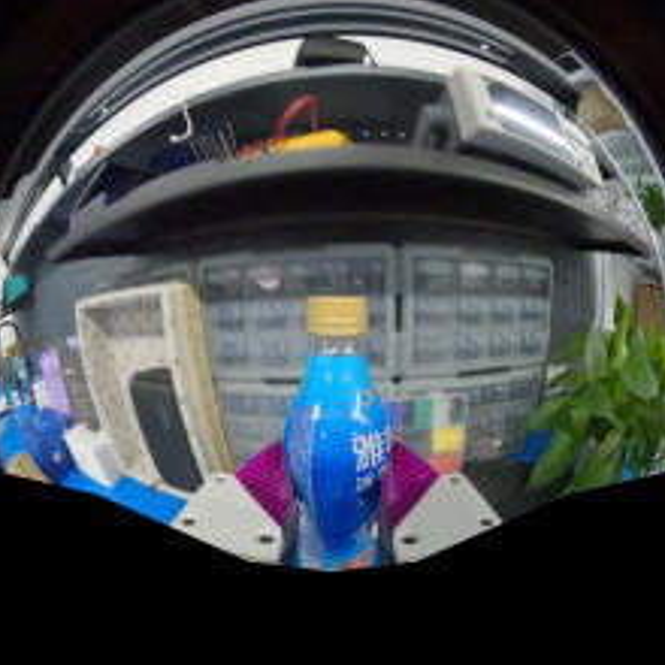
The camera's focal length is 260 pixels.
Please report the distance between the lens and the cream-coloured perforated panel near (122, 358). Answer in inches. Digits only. 14.5
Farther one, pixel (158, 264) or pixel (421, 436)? pixel (158, 264)
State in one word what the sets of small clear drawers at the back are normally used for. Storage
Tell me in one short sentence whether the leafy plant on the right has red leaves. No, its leaves are green.
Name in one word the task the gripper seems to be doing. Grasping
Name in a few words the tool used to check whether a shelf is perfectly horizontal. A spirit level
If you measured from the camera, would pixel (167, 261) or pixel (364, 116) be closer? pixel (364, 116)
